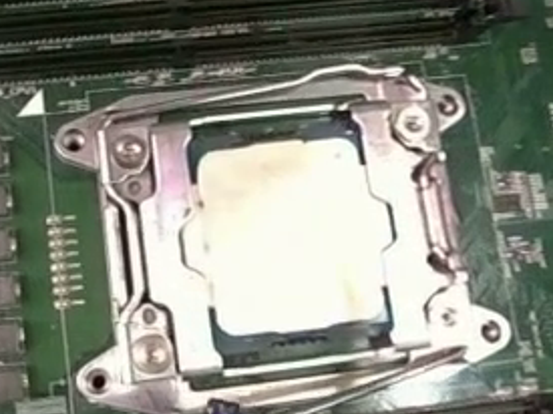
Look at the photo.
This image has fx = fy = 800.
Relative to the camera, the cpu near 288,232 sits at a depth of 0.190 metres.
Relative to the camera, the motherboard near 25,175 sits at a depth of 0.183 metres.
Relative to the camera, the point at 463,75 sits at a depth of 0.214 metres.
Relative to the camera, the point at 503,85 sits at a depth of 0.216 metres.
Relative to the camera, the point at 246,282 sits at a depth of 0.186 metres.
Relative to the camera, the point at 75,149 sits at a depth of 0.188 metres.
